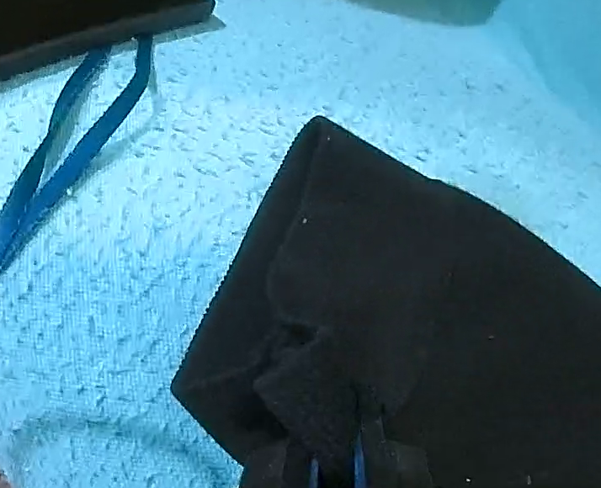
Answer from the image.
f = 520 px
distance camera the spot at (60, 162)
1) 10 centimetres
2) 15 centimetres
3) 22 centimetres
2
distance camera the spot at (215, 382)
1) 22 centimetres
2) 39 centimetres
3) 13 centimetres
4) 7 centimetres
3
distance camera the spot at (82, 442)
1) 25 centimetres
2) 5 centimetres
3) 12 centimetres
3
